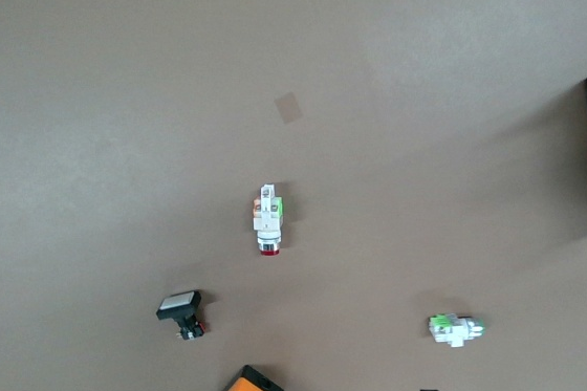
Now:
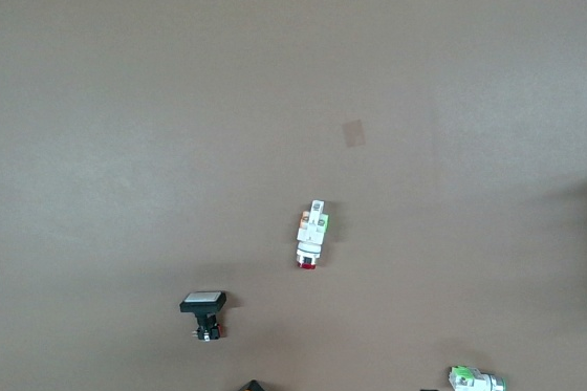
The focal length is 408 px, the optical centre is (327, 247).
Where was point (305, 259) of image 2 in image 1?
[267, 246]
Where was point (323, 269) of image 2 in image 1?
[287, 250]
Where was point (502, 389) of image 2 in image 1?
[480, 329]
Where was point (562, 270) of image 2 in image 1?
[522, 206]
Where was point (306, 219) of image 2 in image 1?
[258, 208]
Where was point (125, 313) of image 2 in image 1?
[107, 329]
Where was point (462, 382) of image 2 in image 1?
[441, 331]
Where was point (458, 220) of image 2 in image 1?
[412, 176]
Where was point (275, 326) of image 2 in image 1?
[254, 312]
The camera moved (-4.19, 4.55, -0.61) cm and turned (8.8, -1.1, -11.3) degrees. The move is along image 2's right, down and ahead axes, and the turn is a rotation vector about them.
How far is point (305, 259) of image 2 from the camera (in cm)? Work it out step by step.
Match in image 1: (267, 246)
Lens distortion: small
Corrected for the turn = (267, 246) rotated by (-8.8, 1.1, 11.3) degrees = (270, 298)
Shift in y = 298 − 259 = 39 px
Pixels from centre = 298 − 247 = 51 px
Depth = (focal length × move down − pixels from centre × move ahead) ÷ shift = (408 × 4.55 − 51 × (-0.61)) ÷ 39 = (1856.4 − (-31.11)) ÷ 39 = 1887.51 ÷ 39 = 48.4 cm
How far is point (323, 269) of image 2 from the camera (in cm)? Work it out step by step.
Match in image 1: (287, 250)
Lens distortion: small
Corrected for the turn = (287, 250) rotated by (-8.8, 1.1, 11.3) degrees = (288, 306)
Shift in y = 306 − 269 = 37 px
Pixels from centre = 306 − 247 = 59 px
Depth = (focal length × move down − pixels from centre × move ahead) ÷ shift = (408 × 4.55 − 59 × (-0.61)) ÷ 37 = (1856.4 − (-35.99)) ÷ 37 = 1892.39 ÷ 37 = 51.1 cm
